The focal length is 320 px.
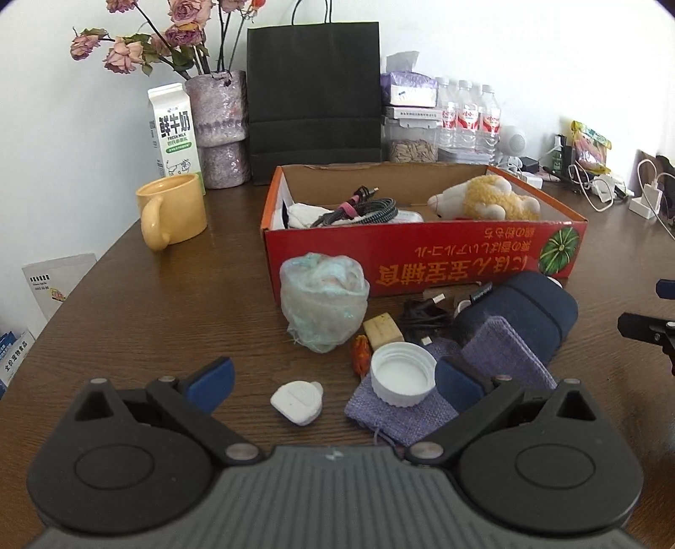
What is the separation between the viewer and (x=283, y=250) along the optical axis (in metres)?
0.235

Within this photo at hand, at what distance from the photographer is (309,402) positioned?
0.566 feet

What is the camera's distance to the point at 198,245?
1.244ft

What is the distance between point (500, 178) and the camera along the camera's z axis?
291mm

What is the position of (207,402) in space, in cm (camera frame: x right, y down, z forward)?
(-4.7, 4.5, 10.4)

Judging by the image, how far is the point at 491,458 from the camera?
52 mm

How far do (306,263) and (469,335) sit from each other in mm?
117

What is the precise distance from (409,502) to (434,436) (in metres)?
0.023

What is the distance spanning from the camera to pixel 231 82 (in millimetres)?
483

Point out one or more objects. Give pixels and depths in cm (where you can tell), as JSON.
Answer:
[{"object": "yellow plush toy", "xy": [485, 199], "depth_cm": 29.0}, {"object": "red cardboard box", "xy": [422, 258], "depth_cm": 25.1}, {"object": "yellow mug", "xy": [173, 211], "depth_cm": 36.2}, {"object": "coiled cable", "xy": [359, 211]}, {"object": "purple woven pouch", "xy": [498, 359]}, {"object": "dark blue case", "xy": [527, 313], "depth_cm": 19.5}]

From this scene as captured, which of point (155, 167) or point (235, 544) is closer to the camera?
point (235, 544)

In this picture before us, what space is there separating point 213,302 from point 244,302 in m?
0.031

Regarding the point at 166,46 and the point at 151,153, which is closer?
the point at 166,46

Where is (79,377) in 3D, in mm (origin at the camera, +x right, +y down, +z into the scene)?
(-215, 80, 190)

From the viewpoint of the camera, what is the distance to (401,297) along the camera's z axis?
271mm

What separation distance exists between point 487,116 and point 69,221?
3.840ft

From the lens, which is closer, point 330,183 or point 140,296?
point 140,296

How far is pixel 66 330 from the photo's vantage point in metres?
0.239
